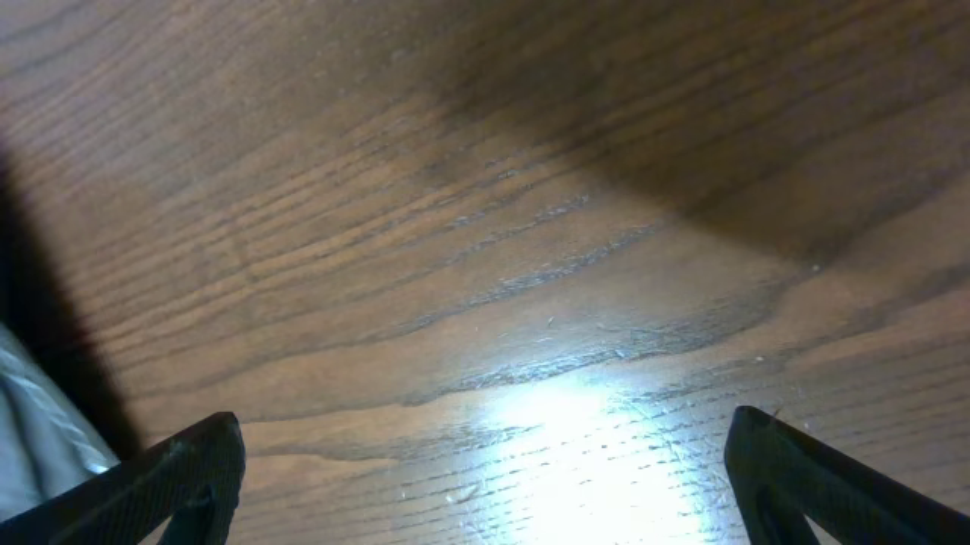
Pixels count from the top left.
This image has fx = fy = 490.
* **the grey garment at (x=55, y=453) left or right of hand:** Left
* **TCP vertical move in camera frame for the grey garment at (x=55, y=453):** Down
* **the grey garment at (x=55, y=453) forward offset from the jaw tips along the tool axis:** 4.2 inches
